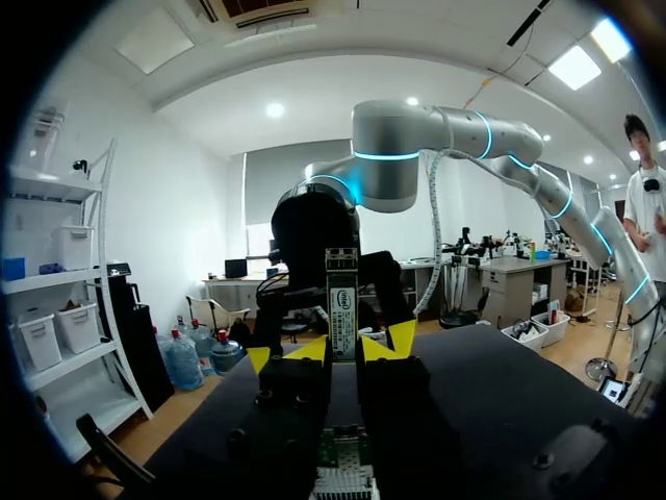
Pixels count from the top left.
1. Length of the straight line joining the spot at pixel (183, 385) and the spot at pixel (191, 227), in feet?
5.8 feet
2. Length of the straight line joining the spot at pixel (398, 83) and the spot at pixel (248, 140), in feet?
6.7 feet
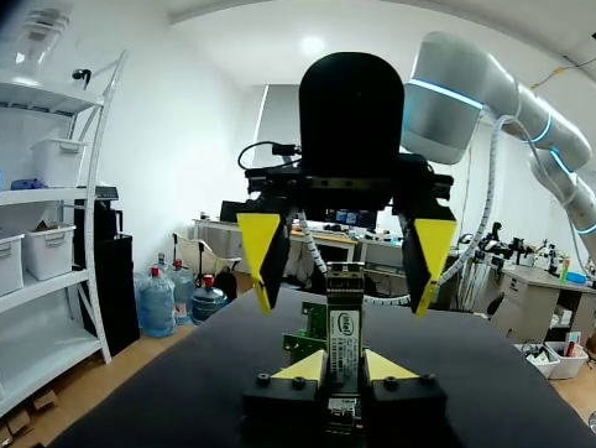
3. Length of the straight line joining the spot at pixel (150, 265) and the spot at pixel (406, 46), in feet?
9.9 feet
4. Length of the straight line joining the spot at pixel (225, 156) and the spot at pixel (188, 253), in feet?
5.1 feet
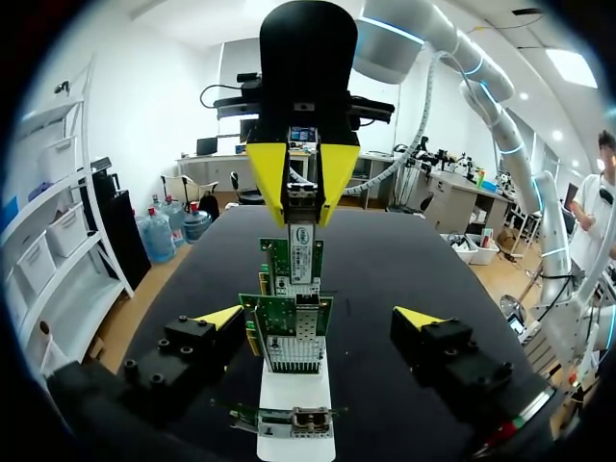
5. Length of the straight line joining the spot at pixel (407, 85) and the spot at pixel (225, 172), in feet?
10.2 feet
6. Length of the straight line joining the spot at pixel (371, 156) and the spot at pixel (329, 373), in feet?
8.1 feet
